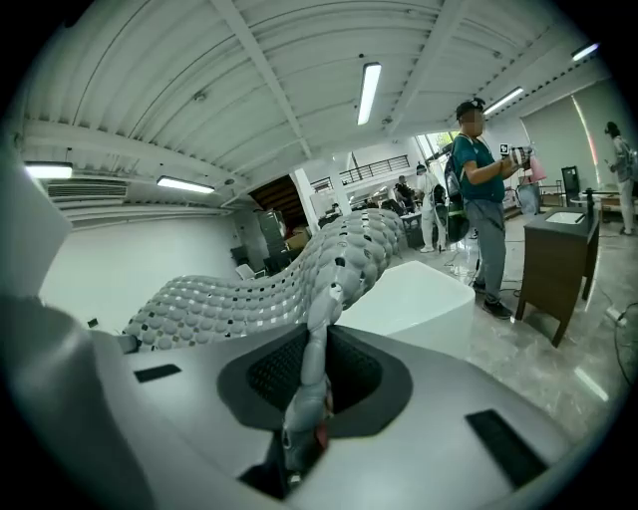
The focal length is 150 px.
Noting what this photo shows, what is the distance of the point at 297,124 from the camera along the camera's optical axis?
177.9cm

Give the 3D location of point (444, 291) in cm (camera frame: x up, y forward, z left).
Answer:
(-22.0, 68.1, -69.4)

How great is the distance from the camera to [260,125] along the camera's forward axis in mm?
1707

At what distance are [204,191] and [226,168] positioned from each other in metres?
0.624

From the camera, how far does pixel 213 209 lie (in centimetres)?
335.0

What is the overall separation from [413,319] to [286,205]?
446.0 cm

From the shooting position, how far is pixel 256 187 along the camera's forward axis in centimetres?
346.1

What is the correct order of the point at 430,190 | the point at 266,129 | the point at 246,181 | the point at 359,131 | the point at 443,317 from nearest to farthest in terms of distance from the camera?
the point at 443,317, the point at 266,129, the point at 430,190, the point at 359,131, the point at 246,181

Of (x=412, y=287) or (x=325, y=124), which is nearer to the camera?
(x=412, y=287)

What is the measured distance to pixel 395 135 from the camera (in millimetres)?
2672

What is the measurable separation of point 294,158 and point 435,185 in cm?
291.4

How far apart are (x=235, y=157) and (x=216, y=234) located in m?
2.419

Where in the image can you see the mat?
[290, 279]

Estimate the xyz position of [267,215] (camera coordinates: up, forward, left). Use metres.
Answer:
(0.940, 3.684, 1.341)

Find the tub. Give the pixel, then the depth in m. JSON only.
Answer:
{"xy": [413, 294], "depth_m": 0.793}

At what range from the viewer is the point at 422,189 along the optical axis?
7.766ft

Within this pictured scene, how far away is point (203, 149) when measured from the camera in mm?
1655

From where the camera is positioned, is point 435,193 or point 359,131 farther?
point 359,131

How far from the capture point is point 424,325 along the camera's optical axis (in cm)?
56.4
